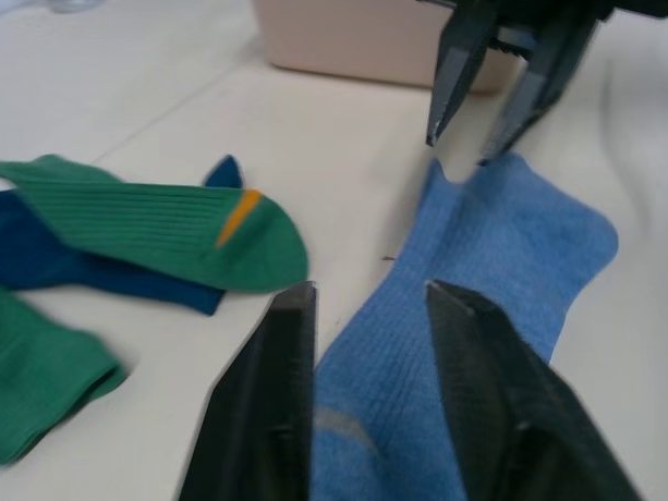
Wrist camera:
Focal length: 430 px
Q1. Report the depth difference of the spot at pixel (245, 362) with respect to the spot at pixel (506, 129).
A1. About -95 millimeters.

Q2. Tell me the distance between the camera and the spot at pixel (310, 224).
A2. About 251 millimeters.

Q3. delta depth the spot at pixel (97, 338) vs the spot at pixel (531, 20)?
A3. About 36 millimeters.

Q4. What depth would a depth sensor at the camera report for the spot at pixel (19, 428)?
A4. About 171 millimeters.

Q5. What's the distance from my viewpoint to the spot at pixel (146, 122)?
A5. About 355 millimeters.

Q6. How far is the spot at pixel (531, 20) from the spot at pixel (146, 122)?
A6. About 299 millimeters.

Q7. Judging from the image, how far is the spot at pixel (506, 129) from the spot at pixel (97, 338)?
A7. About 200 millimeters.

